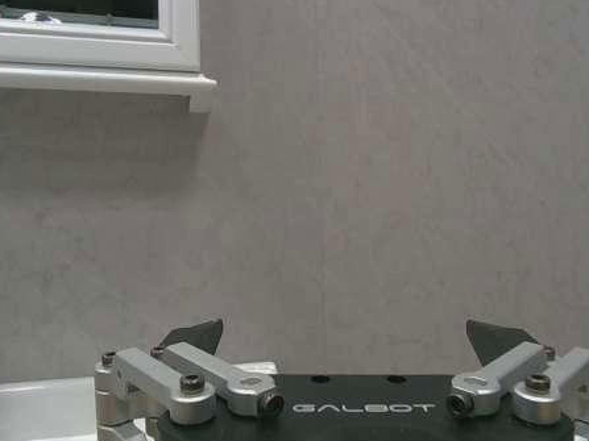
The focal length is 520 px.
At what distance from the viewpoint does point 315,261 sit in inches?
30.37

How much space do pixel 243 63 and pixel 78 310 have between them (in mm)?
412

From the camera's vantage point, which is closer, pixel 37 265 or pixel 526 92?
pixel 37 265

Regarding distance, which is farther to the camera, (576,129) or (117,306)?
(576,129)

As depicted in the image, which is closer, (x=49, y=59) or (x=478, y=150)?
(x=49, y=59)

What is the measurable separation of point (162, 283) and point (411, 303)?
377 mm

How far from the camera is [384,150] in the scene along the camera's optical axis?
2.626ft

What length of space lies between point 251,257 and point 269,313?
87 millimetres

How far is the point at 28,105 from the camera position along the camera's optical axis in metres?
0.690

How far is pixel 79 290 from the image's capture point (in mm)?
698

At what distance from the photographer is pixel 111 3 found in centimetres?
64.6

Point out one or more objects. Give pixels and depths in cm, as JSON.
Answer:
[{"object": "wall", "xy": [457, 129], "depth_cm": 83.1}]

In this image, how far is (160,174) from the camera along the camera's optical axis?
0.725 m

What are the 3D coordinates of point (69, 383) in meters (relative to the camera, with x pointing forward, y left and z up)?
(0.673, 0.287, -0.209)

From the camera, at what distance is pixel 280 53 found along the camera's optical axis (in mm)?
768

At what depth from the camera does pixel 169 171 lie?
728 millimetres

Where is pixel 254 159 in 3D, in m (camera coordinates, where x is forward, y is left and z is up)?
(0.756, 0.057, 0.089)

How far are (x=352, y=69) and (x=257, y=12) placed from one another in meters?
0.166
